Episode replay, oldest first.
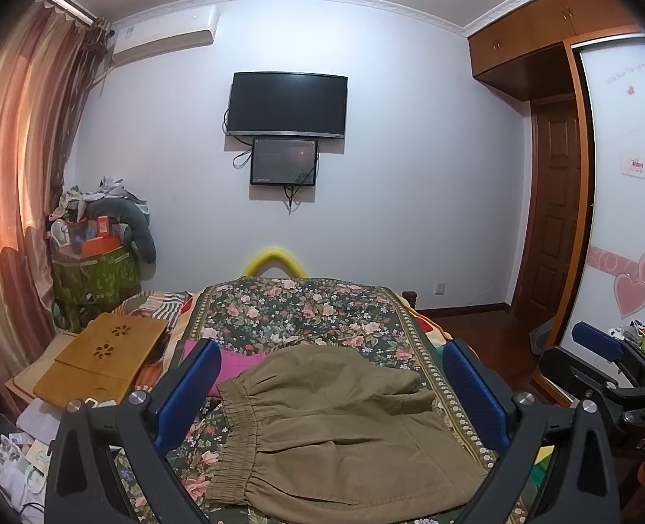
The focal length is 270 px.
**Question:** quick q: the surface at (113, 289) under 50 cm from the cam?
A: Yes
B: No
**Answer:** B

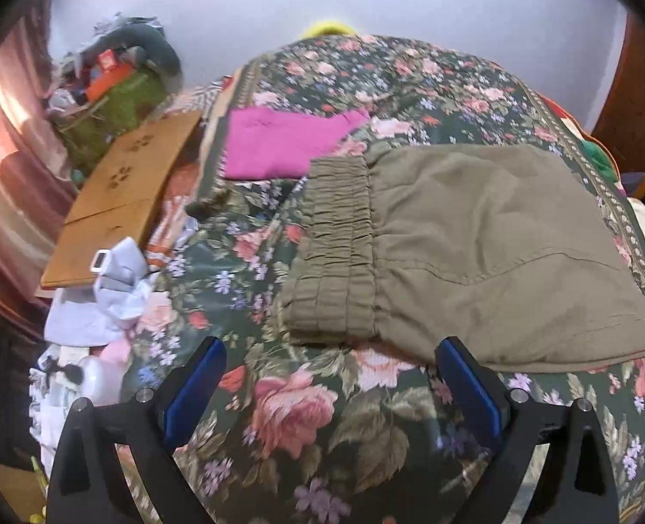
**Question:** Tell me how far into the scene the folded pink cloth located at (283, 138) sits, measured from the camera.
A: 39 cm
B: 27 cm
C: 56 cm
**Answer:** A

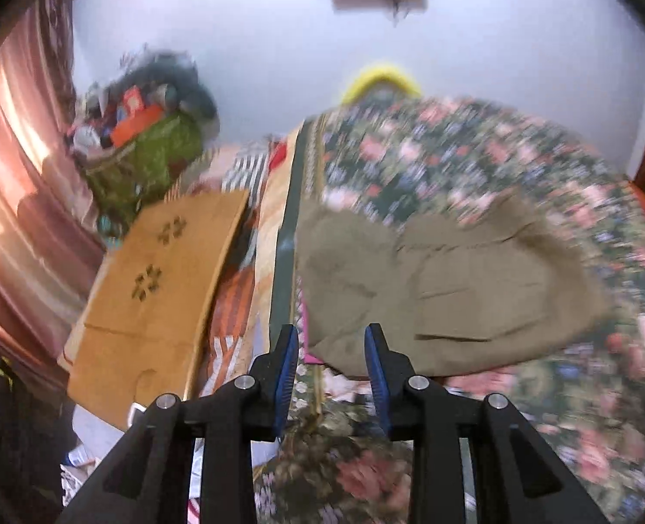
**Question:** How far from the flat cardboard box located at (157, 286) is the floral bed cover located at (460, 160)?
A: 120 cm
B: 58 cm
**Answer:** B

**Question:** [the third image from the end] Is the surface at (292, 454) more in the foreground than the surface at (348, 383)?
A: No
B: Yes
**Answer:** B

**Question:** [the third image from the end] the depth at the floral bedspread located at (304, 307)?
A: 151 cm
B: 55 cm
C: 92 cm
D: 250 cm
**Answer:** C

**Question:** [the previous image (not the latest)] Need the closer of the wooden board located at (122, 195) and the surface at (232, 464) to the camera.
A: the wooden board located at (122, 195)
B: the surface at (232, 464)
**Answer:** B

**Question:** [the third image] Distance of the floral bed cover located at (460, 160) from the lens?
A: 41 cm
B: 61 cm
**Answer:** A

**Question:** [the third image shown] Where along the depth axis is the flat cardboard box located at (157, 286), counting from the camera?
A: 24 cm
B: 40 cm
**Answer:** B

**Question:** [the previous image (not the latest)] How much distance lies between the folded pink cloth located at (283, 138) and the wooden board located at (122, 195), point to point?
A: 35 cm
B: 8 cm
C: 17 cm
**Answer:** A

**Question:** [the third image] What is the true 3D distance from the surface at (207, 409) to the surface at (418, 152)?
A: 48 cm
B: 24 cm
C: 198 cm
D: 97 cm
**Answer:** A

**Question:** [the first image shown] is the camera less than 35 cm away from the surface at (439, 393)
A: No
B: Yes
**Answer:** A

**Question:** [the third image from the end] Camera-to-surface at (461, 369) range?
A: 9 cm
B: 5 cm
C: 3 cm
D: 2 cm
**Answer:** A

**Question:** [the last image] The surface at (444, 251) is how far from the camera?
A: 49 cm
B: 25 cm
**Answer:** B

